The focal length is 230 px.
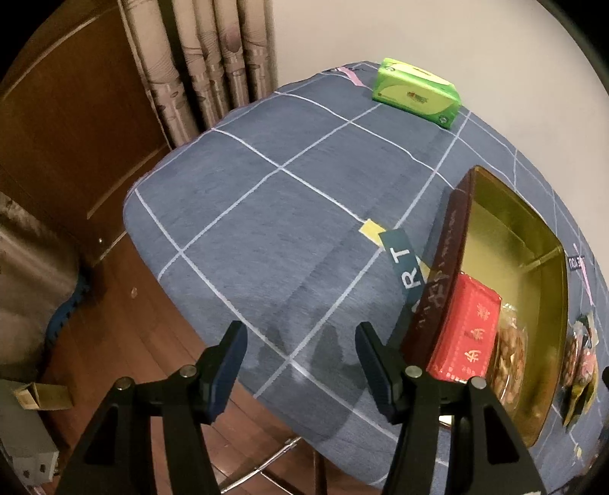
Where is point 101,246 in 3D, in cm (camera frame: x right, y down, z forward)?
(-81.5, -6.5, 69.9)

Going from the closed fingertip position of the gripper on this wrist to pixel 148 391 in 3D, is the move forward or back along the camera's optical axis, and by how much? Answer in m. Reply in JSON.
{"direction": "back", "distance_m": 0.067}

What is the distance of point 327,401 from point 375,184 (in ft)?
0.66

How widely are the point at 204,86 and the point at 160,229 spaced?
1.881 feet

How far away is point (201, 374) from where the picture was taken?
0.236ft

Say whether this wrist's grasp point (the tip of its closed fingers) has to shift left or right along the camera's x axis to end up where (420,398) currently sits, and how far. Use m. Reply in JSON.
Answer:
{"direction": "right", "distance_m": 0.038}

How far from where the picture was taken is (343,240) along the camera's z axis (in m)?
0.19

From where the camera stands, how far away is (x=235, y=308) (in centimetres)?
17.0

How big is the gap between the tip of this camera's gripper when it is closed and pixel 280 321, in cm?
4.0

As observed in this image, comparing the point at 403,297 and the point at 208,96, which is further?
the point at 208,96

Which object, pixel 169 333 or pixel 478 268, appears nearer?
pixel 478 268

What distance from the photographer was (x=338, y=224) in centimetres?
19.9

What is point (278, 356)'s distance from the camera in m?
0.16

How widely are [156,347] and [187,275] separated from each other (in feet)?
2.13

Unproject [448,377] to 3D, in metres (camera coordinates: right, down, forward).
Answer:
(0.113, 0.088, 0.136)

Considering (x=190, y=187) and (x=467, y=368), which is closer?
(x=467, y=368)

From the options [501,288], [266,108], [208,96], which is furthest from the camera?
[208,96]

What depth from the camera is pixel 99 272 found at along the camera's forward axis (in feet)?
2.35

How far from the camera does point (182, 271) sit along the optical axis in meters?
0.18

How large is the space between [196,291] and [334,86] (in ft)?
1.21

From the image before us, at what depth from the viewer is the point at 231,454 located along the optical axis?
51.0cm

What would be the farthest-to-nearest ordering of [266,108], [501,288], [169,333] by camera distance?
[169,333], [266,108], [501,288]

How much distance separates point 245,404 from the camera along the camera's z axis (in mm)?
577

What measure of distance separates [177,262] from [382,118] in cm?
31.4

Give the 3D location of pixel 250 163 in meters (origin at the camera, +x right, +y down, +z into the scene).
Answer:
(-0.053, -0.104, 0.227)

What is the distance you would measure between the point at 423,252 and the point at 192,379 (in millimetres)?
198

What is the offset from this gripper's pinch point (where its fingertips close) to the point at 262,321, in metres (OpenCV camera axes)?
(-0.028, 0.009, 0.036)
